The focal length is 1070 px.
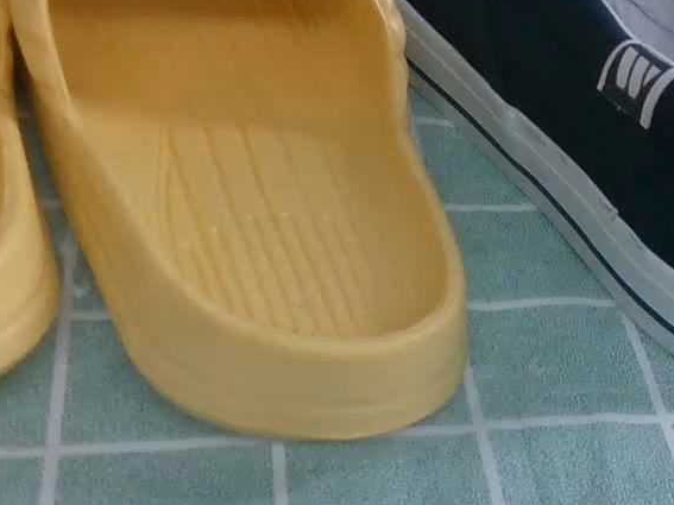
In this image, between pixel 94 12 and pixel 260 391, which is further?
pixel 94 12

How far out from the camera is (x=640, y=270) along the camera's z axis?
274mm

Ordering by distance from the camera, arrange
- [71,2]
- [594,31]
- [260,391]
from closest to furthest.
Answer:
[260,391], [594,31], [71,2]

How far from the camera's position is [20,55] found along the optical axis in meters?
0.298

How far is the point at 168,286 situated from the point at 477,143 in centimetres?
13.1

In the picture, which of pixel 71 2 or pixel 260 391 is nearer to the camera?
pixel 260 391

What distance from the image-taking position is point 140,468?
0.772 feet

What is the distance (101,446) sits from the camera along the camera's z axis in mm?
239

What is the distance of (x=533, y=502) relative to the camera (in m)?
0.235

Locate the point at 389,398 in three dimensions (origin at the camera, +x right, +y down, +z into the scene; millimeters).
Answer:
(11, 32, 230)

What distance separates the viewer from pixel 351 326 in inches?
9.87

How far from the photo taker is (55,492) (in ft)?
0.753

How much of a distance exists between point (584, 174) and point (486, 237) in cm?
3.3

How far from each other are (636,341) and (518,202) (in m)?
0.058

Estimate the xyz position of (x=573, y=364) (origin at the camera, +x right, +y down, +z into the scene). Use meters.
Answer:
(0.060, 0.028, 0.266)

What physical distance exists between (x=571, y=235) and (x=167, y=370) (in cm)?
12.5

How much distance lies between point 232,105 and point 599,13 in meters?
0.105

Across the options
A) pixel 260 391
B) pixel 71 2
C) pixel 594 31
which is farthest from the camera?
pixel 71 2

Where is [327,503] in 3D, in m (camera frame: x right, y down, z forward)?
(-0.002, 0.054, 0.232)

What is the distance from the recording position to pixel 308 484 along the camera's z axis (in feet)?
0.771

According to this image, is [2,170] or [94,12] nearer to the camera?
[2,170]

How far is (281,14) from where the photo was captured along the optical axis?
0.334m

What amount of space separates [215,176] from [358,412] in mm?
87
